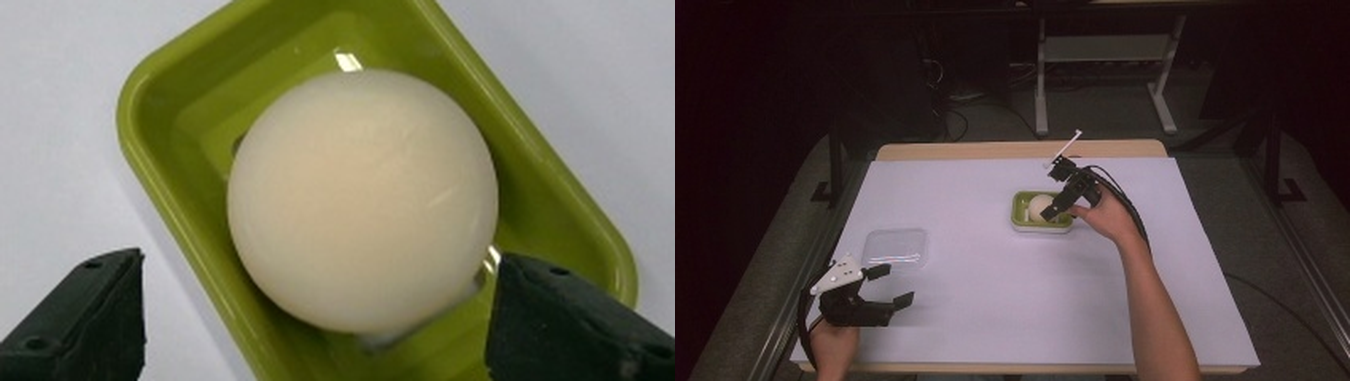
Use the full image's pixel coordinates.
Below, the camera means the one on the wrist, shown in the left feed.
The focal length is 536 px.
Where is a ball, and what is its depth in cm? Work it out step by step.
Location: (362, 200)
Edges: (234, 158), (490, 244)
Span in the image = sqrt((490 - 234)^2 + (244 - 158)^2) = 270 px
Physical span: about 6.5 cm
Depth = focal length * physical span / span in the image = 536 * 6.5 / 270 = 12.9 cm
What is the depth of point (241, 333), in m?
0.13
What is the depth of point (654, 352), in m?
0.06
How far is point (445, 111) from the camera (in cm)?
12.6
